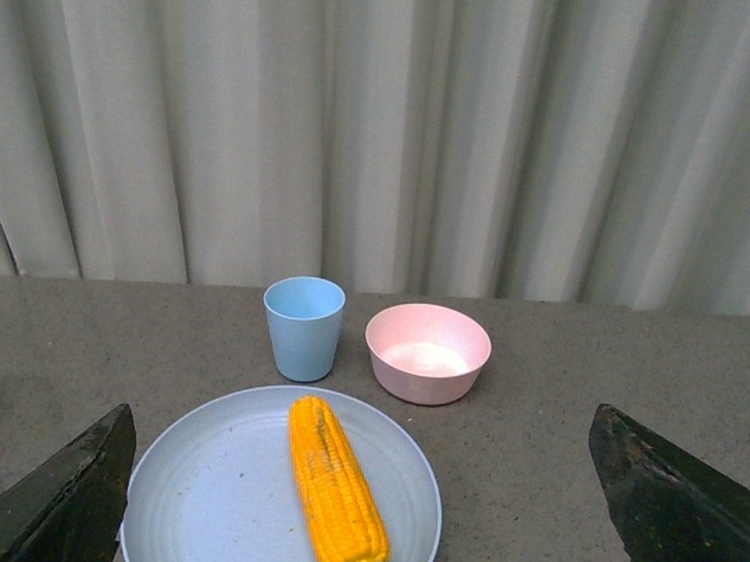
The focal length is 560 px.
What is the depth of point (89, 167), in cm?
64.9
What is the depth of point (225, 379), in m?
0.56
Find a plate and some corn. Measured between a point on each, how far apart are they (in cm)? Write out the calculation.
Plate: at (214, 536), depth ≈ 39.5 cm
Corn: at (347, 530), depth ≈ 34.4 cm
Gap in the image plane ≈ 9.5 cm
Depth gap = 39.5 - 34.4 = 5.1 cm
Straight-line distance = sqrt(gap in the image plane^2 + depth gap^2) = sqrt(9.5^2 + 5.1^2) = 10.8 cm
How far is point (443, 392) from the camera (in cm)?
50.5
